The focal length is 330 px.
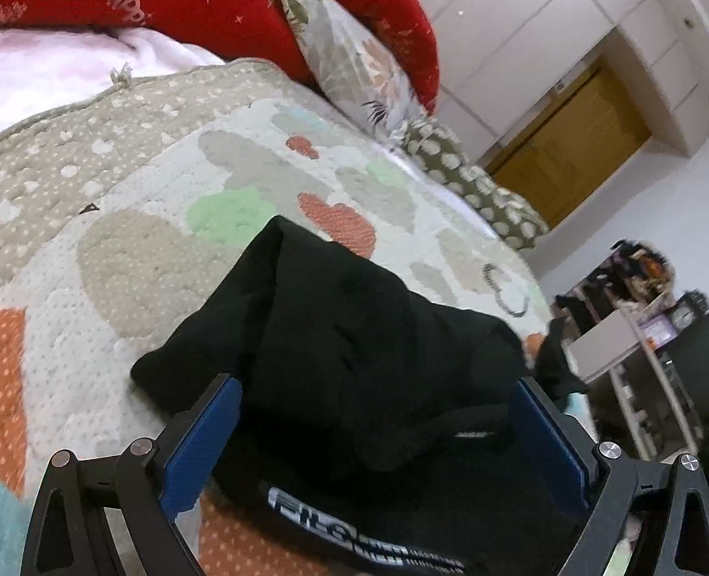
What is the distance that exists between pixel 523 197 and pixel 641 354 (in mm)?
1928

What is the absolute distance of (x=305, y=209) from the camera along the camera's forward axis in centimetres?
29.0

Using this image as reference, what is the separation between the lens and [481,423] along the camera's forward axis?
0.168 metres

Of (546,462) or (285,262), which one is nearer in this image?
(546,462)

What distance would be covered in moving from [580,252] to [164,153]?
3.141 meters

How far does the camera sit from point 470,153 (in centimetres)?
198.8

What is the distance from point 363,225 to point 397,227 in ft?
0.205

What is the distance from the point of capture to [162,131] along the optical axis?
224 millimetres

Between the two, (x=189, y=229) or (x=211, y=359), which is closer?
(x=211, y=359)

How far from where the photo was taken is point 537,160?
2456 millimetres

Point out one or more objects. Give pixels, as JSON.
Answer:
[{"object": "black pants", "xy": [357, 360]}]

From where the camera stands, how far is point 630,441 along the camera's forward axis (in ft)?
3.542

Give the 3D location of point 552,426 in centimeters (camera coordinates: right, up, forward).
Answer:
(5.5, -3.9, 7.5)

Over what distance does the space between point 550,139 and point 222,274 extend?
120.57 inches

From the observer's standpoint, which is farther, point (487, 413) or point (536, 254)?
point (536, 254)

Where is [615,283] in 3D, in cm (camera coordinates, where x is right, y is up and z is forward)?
(174.8, 3.3, 171.5)

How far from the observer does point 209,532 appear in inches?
3.60

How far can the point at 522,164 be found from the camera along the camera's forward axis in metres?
2.505
